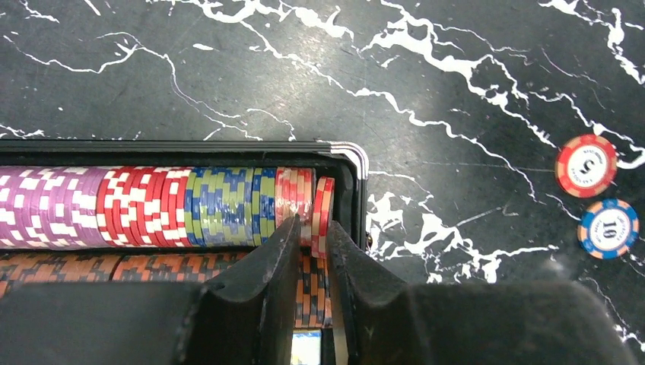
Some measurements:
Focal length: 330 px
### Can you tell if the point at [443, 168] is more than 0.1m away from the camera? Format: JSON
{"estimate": true}

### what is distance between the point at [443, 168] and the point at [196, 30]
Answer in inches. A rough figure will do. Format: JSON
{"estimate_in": 6}

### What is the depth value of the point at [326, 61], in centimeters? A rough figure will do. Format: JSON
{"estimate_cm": 19}

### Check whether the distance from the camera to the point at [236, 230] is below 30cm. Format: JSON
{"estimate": true}

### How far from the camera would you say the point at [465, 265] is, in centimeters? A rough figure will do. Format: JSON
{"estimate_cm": 21}

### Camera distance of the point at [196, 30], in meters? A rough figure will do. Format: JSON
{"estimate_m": 0.18}

